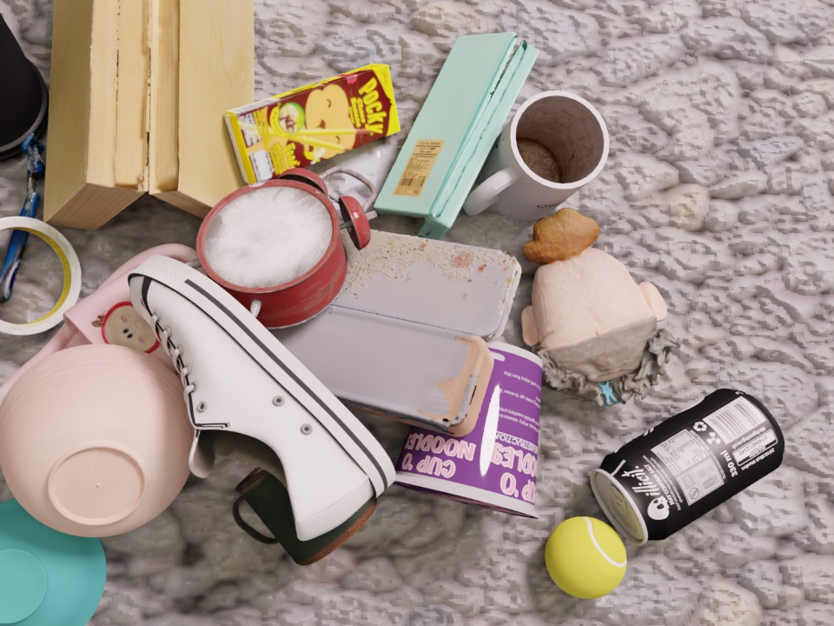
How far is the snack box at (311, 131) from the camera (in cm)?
67.5
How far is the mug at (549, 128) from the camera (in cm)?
68.5
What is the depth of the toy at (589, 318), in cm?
68.8
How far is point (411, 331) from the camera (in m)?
0.612
